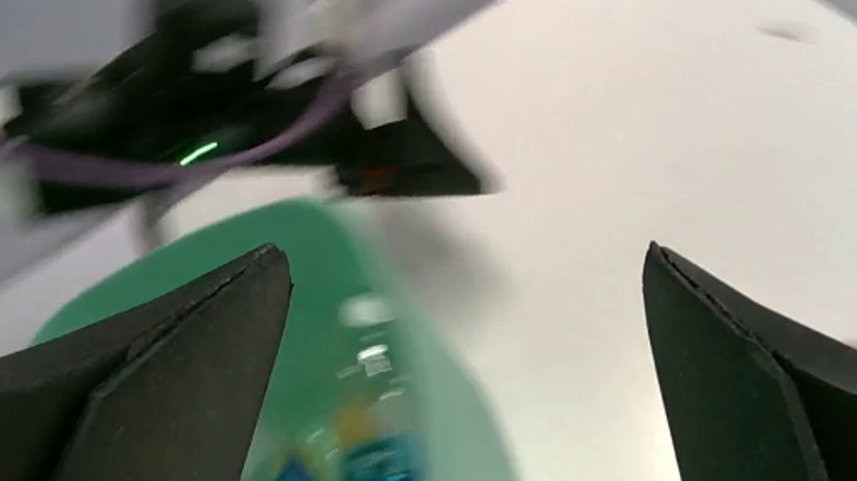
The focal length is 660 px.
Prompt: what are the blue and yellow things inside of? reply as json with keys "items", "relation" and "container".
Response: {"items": "blue and yellow things", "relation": "in", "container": "green container"}

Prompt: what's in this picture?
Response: a blurry wrist-camera view of a pale surface with a green container holding some colorful items, a black device with a purple cable near the top, and two dark gripper fingers at the sides.

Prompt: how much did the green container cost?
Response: can't tell the price from a photo.

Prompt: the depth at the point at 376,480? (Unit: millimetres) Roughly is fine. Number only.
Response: 417

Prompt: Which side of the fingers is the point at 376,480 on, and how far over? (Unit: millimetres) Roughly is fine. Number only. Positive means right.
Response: -69

